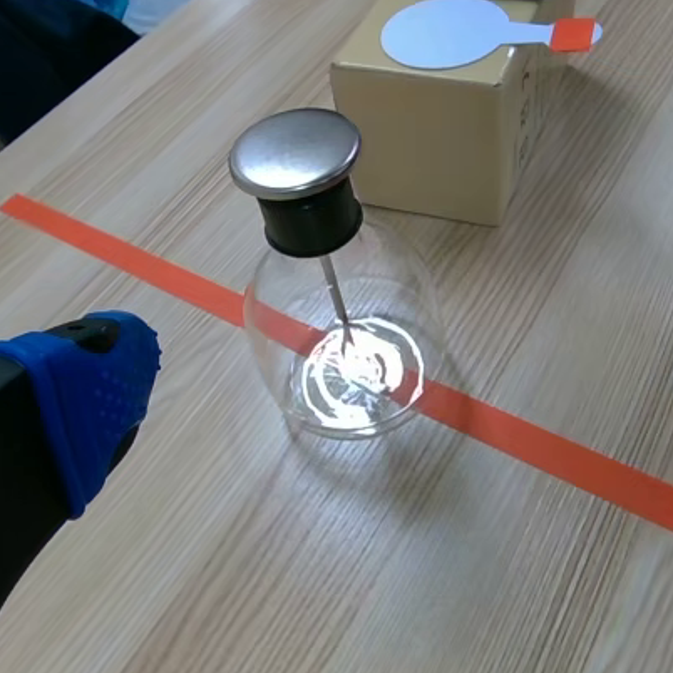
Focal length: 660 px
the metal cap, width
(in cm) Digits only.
5
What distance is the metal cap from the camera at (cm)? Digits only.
23
